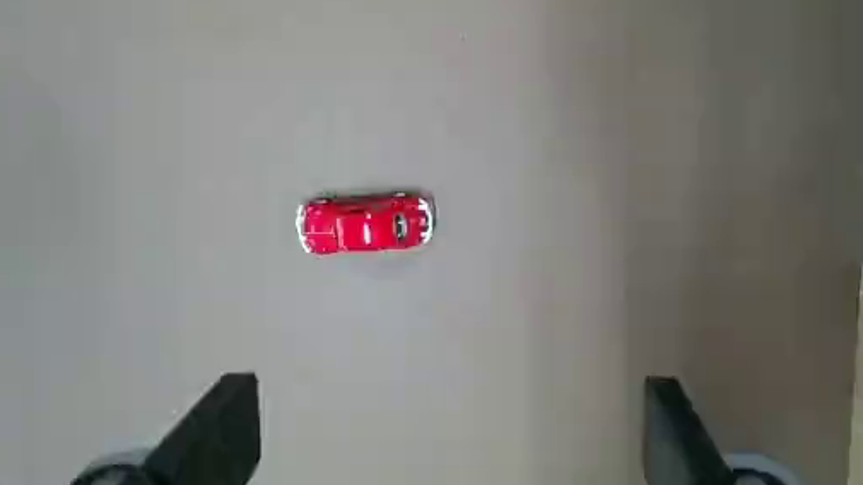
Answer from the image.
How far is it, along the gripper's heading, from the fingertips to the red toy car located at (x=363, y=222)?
Around 39.4cm to go.
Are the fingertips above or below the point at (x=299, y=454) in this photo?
In the photo, the fingertips are above the point at (x=299, y=454).
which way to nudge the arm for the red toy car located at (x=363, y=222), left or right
Hmm, left.
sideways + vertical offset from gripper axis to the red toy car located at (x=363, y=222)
It's 10.4cm left and 4.1cm down in the gripper's frame.
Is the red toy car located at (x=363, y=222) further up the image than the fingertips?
Yes.
